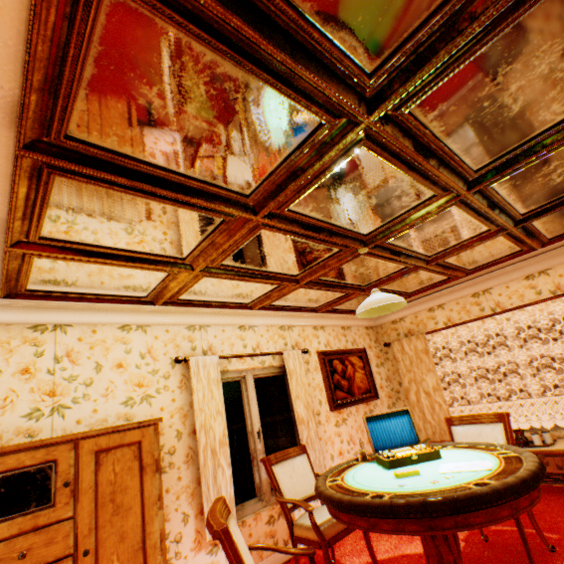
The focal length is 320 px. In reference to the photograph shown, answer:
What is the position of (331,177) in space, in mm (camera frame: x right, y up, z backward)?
(336, 706, -2190)

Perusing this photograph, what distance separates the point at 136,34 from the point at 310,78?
70 cm

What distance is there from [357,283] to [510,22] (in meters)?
3.38

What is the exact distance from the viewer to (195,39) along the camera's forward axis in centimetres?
121

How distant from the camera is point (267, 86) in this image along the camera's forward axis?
145cm

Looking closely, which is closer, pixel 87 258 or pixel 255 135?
pixel 255 135

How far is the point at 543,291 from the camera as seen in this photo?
499 cm

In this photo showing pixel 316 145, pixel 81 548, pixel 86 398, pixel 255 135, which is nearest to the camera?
pixel 255 135

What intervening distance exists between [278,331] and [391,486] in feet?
10.2

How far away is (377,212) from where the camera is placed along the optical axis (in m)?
2.76

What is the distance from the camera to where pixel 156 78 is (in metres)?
1.34

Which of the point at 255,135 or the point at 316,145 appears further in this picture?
the point at 316,145

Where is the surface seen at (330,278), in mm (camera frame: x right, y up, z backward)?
(625, 45, -4123)

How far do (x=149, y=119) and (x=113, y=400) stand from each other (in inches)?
113

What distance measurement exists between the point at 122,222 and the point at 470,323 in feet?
18.9

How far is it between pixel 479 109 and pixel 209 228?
1891 millimetres

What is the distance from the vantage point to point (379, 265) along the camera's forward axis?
402cm

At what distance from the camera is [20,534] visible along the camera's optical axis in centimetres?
201

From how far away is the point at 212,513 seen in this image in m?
1.89

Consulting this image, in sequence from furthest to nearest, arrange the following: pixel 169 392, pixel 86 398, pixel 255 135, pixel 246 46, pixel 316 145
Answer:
pixel 169 392 > pixel 86 398 > pixel 316 145 > pixel 255 135 > pixel 246 46

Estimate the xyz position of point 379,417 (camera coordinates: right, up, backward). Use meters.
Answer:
(0.95, -1.33, -3.11)

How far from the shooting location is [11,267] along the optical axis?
238cm

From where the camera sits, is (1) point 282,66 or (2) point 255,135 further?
(2) point 255,135
